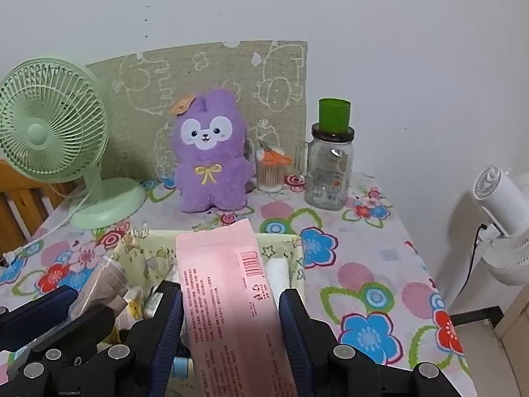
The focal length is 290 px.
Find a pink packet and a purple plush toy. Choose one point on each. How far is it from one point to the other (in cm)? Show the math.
Pink packet: at (242, 367), depth ≈ 10.2 cm
Purple plush toy: at (213, 171), depth ≈ 47.5 cm
Difference in the image plane ≈ 14.4 cm
Depth difference = 47.5 − 10.2 = 37.3 cm
Straight-line distance = √(difference in the image plane² + depth difference²) = √(14.4² + 37.3²) = 40.0 cm
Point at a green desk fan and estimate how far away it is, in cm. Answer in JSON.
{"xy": [48, 116], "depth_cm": 33.4}
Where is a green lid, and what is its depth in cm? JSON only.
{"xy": [333, 109], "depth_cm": 39.6}
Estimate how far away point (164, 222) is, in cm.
49.6
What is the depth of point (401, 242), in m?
0.401
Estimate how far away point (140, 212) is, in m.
0.530
